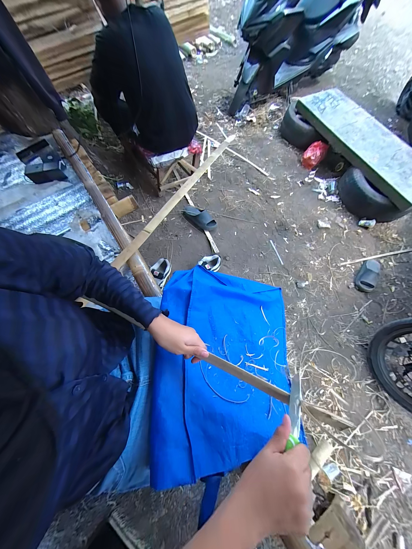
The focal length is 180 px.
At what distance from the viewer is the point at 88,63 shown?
0.93 meters

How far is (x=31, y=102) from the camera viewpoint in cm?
79.3

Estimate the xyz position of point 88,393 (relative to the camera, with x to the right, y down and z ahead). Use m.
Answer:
(-0.164, 0.167, 0.246)

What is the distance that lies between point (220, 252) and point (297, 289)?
60.3cm

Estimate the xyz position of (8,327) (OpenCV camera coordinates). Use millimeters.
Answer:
(-203, 54, 181)

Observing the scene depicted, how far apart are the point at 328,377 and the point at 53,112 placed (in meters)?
2.05

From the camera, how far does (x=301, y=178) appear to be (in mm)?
1663

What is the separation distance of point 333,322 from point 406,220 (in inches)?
47.02

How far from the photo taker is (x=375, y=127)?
148.9 centimetres

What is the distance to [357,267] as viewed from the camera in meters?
1.33

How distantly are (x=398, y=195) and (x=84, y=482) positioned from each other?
6.946 ft

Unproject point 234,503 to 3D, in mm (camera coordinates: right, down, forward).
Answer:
(39, 311, 238)

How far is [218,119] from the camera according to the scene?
2055mm

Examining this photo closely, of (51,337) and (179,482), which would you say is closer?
(51,337)

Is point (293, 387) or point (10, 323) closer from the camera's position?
point (10, 323)

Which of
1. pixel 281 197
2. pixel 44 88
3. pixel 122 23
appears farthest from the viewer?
pixel 281 197

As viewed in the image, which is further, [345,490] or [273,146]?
[273,146]

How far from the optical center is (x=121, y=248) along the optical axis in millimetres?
660

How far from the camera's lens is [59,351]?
222 mm

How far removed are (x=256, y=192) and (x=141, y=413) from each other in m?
1.69

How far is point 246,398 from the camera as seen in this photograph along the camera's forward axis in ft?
1.32

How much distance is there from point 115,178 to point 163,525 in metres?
1.73

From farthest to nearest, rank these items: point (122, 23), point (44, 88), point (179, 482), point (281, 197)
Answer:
point (281, 197) → point (44, 88) → point (122, 23) → point (179, 482)
